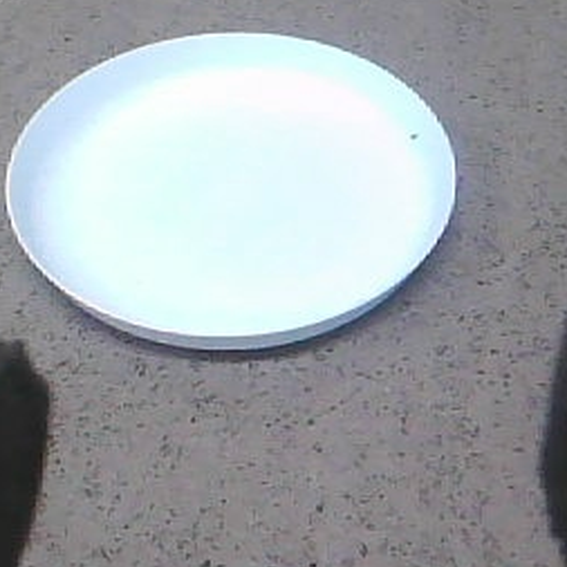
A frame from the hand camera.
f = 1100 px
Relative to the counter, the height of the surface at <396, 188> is 0 cm.
